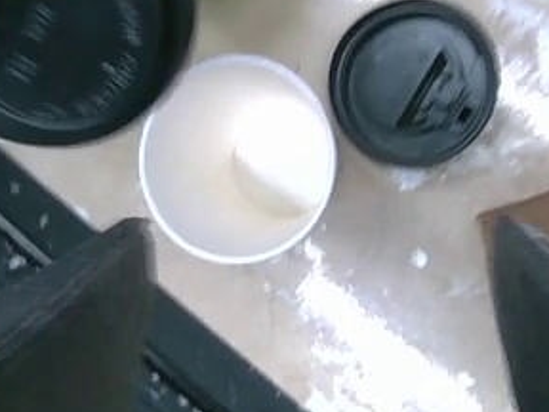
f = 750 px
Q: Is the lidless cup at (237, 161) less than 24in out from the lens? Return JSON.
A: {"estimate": true}
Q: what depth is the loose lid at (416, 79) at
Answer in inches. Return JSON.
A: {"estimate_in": 16.0}
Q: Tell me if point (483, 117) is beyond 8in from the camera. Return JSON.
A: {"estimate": true}
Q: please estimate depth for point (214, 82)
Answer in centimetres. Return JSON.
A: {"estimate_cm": 35.8}
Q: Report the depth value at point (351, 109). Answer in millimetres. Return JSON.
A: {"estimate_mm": 415}
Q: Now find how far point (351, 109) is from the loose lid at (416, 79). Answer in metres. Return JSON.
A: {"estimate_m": 0.040}
